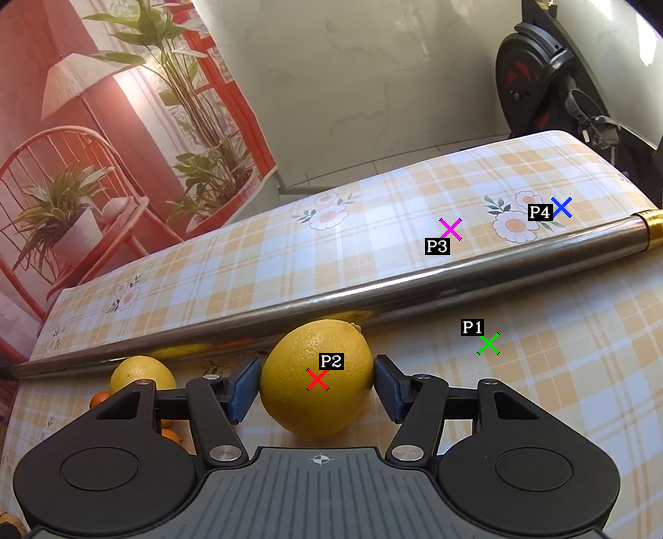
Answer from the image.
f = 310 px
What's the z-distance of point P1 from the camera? Roughly 16.1 centimetres
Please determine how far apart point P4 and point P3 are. Roughly 10.8 centimetres
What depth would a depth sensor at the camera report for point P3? Roughly 22.7 centimetres
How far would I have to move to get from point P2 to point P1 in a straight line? Roughly 11.0 centimetres
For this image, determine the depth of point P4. Roughly 19.5 centimetres
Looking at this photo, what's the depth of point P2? Roughly 11.8 centimetres
